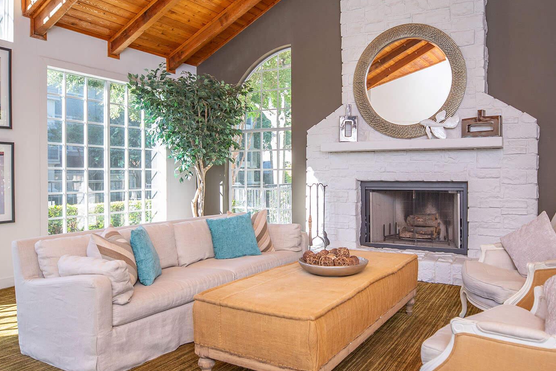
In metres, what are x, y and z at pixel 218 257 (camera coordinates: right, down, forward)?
(-0.47, 0.59, 3.86)

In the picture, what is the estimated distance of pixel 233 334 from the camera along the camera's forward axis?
95.2 inches

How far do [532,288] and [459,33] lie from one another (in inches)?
121

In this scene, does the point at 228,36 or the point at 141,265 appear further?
the point at 228,36

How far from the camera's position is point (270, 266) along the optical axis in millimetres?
3868

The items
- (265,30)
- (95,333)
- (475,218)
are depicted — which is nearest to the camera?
(95,333)

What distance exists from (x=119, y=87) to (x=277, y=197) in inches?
98.0

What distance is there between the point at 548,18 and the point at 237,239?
3.77m

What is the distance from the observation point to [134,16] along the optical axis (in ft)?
18.4

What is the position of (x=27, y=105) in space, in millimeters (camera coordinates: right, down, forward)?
(-2576, -832, 4986)

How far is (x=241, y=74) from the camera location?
6.51 meters

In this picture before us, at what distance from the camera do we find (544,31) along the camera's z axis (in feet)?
14.5

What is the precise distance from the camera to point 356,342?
2.56m

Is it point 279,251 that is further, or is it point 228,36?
point 228,36

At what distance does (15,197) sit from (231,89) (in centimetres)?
267

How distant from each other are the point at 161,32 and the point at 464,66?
12.6ft

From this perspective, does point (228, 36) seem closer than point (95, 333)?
No

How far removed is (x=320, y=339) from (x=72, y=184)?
4275 millimetres

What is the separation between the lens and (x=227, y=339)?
8.01ft

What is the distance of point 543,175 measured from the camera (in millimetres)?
4458

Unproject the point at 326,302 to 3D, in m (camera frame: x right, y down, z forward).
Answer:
(0.26, 0.60, 2.37)

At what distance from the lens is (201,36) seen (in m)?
6.29

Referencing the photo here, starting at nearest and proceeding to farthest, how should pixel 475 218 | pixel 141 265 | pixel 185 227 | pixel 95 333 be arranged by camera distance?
pixel 95 333 < pixel 141 265 < pixel 185 227 < pixel 475 218
